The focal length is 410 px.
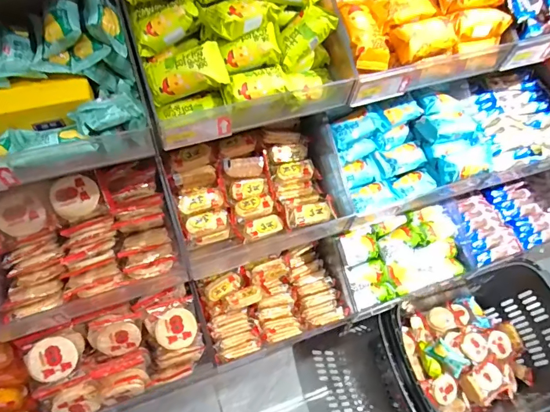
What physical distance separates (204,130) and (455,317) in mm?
1080

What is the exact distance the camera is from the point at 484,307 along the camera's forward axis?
4.416 feet

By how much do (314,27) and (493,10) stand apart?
1.031 feet

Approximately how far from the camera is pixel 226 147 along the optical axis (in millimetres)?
791

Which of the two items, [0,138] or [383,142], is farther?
[383,142]

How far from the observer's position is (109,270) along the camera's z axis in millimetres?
699

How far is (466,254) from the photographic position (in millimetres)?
935

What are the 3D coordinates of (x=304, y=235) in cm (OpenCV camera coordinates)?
(5.9, 5.9, 81.2)

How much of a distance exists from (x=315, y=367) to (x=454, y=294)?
52.7 centimetres

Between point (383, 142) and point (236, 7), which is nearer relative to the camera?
point (236, 7)

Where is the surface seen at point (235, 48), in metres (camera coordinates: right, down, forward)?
(-0.057, -0.228, 0.593)

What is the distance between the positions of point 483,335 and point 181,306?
96.9cm

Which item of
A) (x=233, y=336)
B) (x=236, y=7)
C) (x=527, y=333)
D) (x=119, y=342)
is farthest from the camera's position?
(x=527, y=333)

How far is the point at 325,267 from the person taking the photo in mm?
927

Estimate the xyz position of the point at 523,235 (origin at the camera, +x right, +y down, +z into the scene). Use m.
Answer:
(0.589, 0.070, 0.973)

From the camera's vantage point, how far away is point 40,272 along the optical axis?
0.682 metres

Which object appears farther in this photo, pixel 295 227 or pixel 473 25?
pixel 295 227

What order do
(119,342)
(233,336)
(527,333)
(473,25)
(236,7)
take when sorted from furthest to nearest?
(527,333)
(233,336)
(119,342)
(473,25)
(236,7)

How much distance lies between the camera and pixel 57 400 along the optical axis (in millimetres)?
720

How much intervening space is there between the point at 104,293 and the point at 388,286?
579mm

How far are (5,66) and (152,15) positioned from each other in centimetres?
21.5

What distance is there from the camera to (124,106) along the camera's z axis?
1.896ft

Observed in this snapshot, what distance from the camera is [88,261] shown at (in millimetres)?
694
